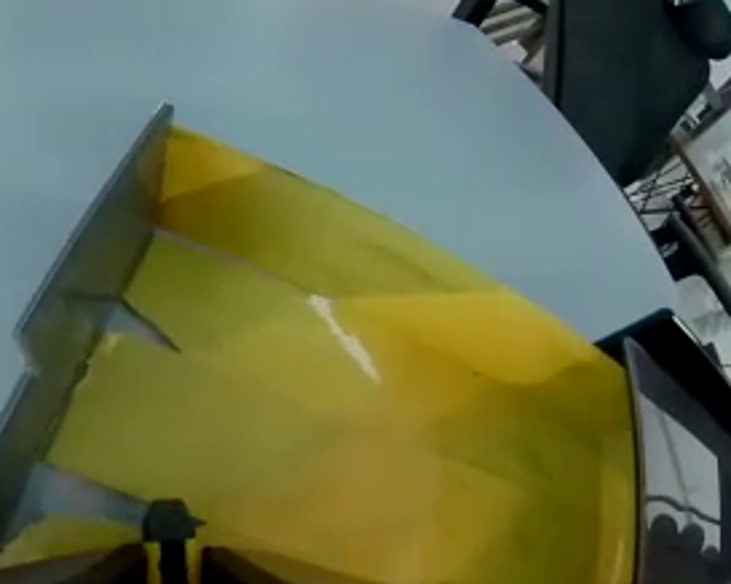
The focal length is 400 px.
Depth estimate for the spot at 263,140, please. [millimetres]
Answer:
210 millimeters
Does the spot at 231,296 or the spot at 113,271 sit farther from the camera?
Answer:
The spot at 231,296
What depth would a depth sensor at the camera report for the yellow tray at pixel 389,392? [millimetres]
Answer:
159 millimeters
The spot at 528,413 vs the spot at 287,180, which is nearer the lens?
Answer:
The spot at 287,180
